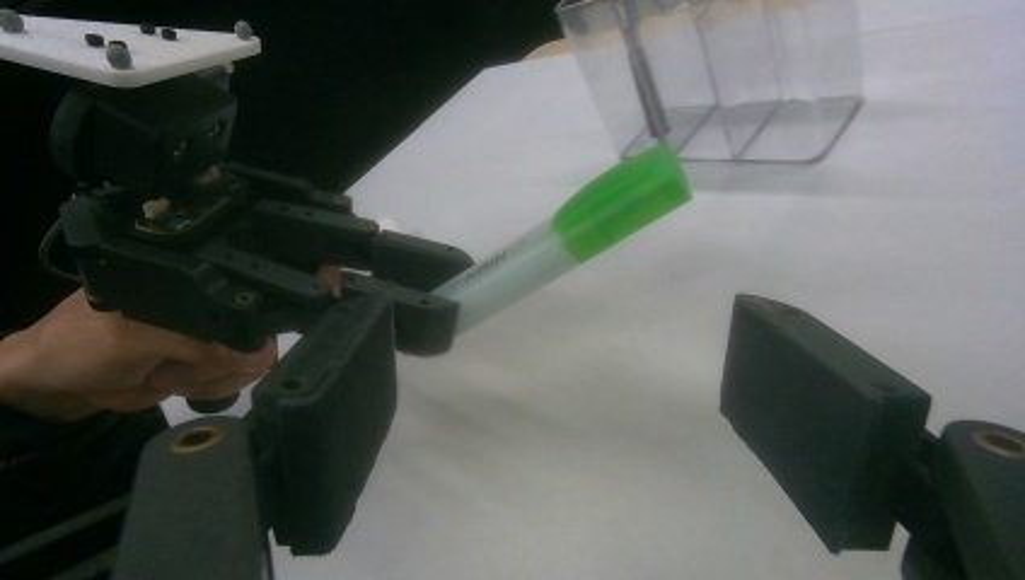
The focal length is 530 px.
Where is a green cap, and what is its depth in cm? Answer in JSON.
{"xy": [639, 189], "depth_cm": 15.9}
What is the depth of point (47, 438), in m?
0.231
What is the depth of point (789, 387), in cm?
8.1
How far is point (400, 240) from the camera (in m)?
0.211
